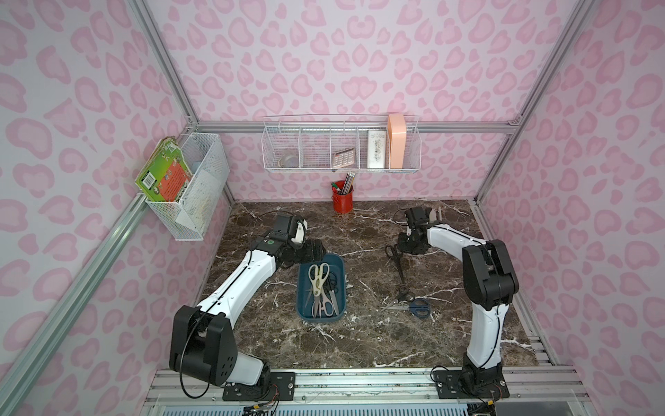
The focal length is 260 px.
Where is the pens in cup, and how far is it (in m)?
(349, 181), 1.139 m
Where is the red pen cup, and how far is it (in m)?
(342, 204), 1.174 m
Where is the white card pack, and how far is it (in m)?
(376, 139), 0.934 m
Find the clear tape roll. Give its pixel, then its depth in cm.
(287, 161), 94.5 cm
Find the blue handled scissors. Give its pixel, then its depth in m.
(404, 301), 0.916 m
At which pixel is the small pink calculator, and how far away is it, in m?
(343, 158), 0.961 m
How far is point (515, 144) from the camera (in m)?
1.011
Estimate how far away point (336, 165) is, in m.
0.934
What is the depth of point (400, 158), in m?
0.908
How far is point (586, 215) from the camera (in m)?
0.741
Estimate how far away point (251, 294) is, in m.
0.528
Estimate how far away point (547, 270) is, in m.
0.885
